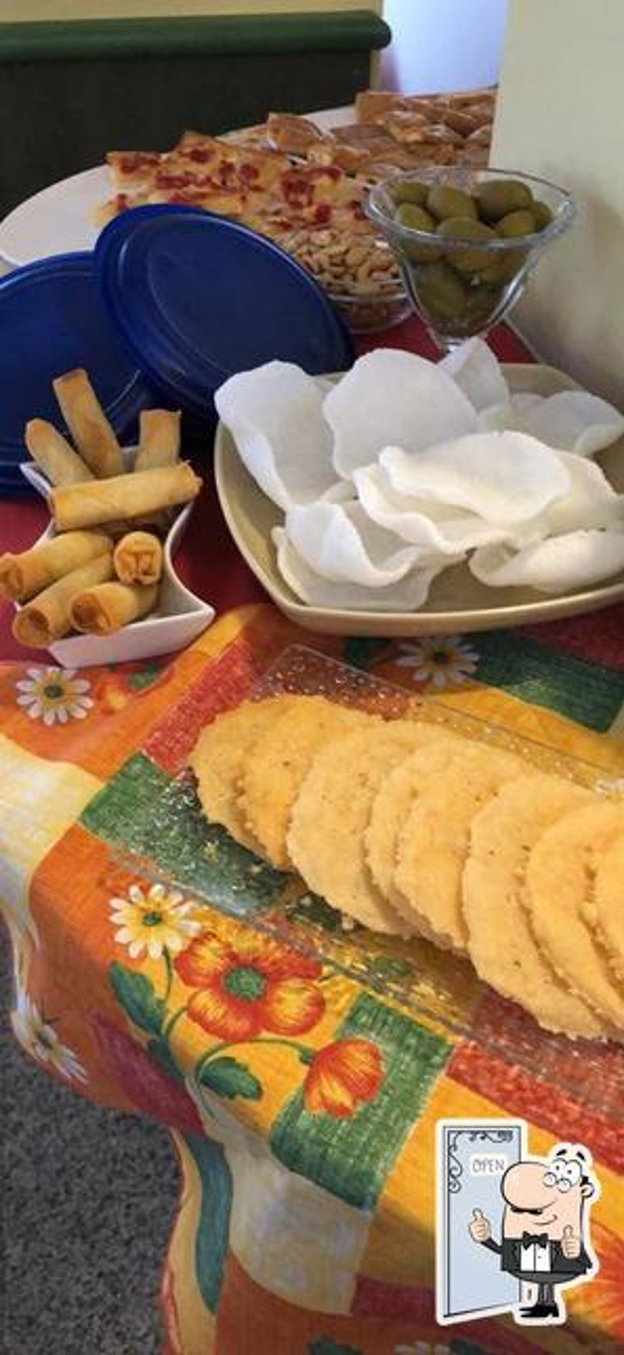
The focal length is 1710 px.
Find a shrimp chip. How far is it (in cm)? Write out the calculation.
Position in the image: (482, 475)
Opposite edges: (381, 465), (568, 482)
Apparent size = sqrt((568 - 381)^2 + (482 - 465)^2) = 188 px
Actual size ≈ 9.7 cm
Distance = focal length * actual size / apparent size = 1710 * 9.7 / 188 = 88.2 cm
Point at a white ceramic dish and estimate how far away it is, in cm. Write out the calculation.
Position in the image: (152, 627)
Opposite edges: (32, 463), (162, 652)
Apparent size = sqrt((162 - 32)^2 + (652 - 463)^2) = 229 px
Actual size ≈ 11.8 cm
Distance = focal length * actual size / apparent size = 1710 * 11.8 / 229 = 88.1 cm
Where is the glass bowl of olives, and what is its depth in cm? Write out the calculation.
Position in the image: (467, 240)
Opposite edges: (400, 267), (570, 200)
Apparent size = sqrt((570 - 400)^2 + (267 - 200)^2) = 183 px
Actual size ≈ 10.9 cm
Distance = focal length * actual size / apparent size = 1710 * 10.9 / 183 = 101.9 cm
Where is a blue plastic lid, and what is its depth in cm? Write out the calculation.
Position in the image: (211, 301)
Opposite edges: (95, 255), (351, 358)
Apparent size = sqrt((351 - 95)^2 + (358 - 255)^2) = 276 px
Actual size ≈ 16.6 cm
Distance = focal length * actual size / apparent size = 1710 * 16.6 / 276 = 102.8 cm
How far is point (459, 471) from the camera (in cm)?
88.7
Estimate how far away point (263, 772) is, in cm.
79.4
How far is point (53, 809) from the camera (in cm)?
81.9
